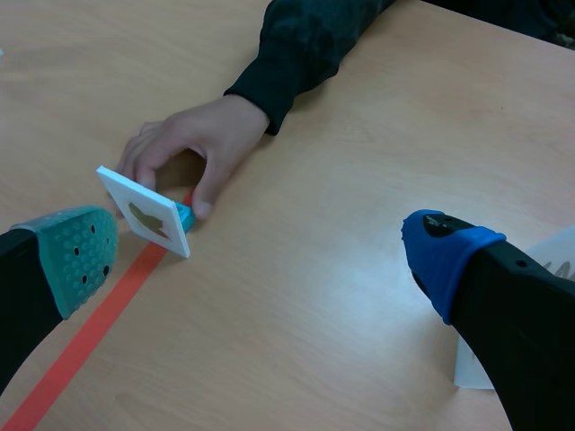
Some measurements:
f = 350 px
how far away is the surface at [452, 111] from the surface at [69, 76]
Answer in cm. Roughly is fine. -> Around 47 cm
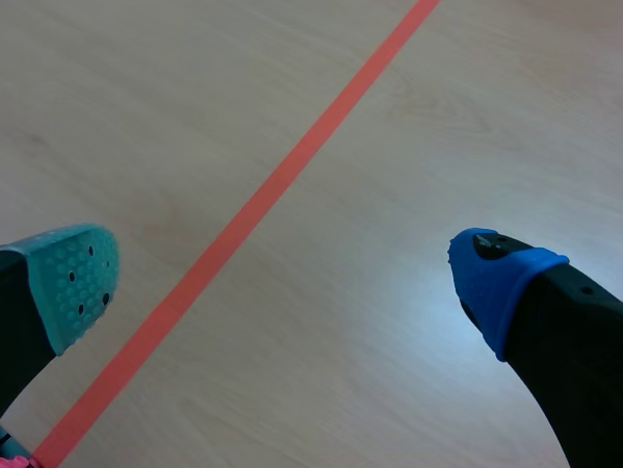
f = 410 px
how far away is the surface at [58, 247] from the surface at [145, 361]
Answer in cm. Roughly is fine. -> Around 23 cm
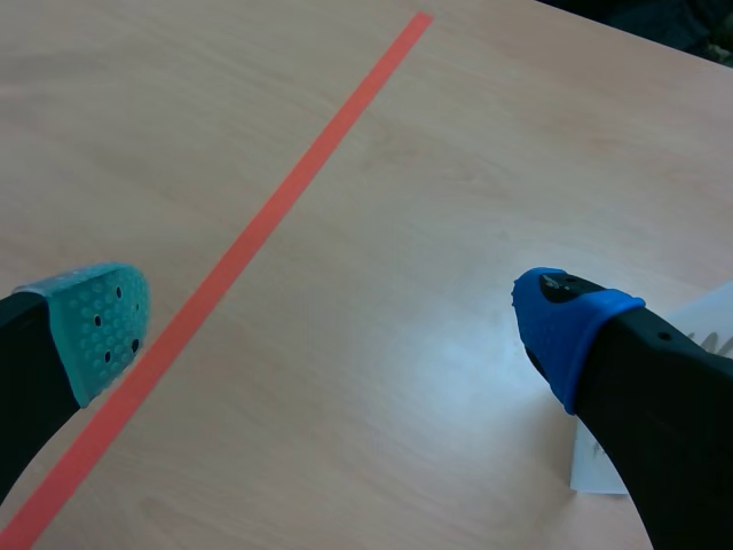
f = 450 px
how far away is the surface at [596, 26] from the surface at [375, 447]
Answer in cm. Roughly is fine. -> Around 54 cm
